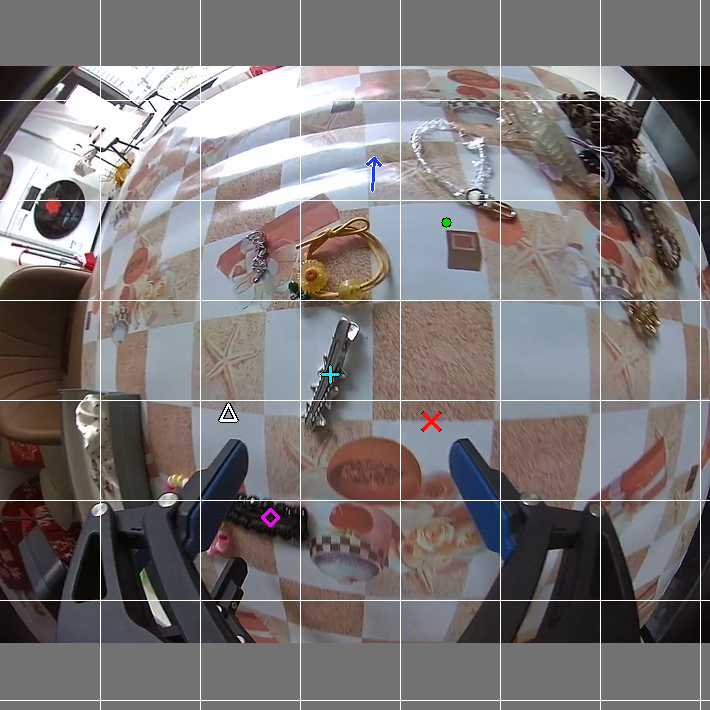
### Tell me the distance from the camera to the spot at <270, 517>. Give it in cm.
15.2 centimetres.

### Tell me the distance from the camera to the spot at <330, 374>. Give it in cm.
14.6 centimetres.

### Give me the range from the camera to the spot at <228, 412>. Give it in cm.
16.9 centimetres.

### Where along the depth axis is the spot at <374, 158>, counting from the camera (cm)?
14.8 centimetres.

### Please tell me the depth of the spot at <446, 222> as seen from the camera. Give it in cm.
13.7 centimetres.

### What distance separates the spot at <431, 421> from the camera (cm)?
13.8 centimetres.

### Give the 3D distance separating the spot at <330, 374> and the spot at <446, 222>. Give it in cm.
11.2 centimetres.

